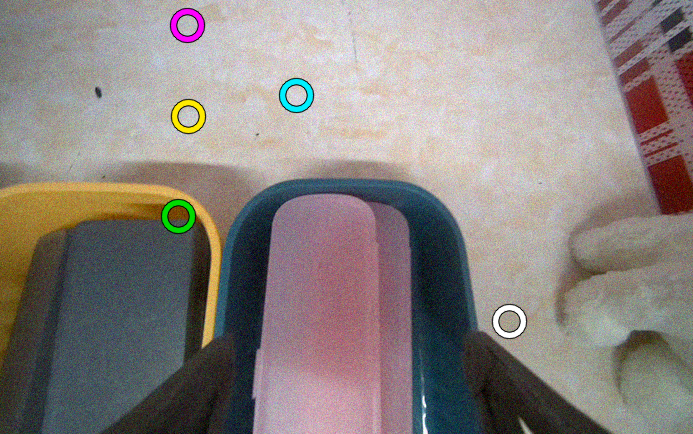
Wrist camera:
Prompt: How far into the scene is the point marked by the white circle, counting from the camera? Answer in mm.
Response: It's 239 mm away.

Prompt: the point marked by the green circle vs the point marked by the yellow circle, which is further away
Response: It's the point marked by the yellow circle.

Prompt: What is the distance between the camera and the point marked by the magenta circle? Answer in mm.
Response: The camera is 282 mm from the point marked by the magenta circle.

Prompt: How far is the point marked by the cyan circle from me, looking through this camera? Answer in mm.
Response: I'd say 274 mm.

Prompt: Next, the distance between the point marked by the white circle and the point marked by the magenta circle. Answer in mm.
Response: Around 456 mm.

